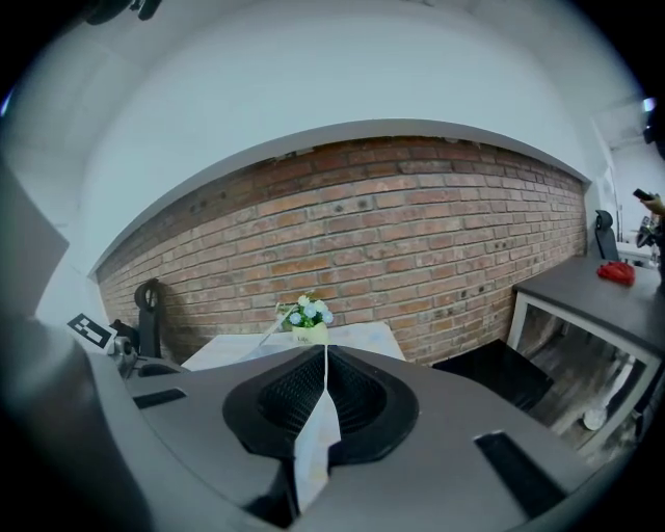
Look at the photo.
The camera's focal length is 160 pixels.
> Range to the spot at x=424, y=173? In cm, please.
48.7 cm
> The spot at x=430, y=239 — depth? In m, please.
0.526 m
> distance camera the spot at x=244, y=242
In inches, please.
22.4 in
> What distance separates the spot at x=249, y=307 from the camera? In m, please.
0.611 m
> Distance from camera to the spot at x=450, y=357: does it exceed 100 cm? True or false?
false
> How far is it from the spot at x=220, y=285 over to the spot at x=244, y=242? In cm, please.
23.0 cm
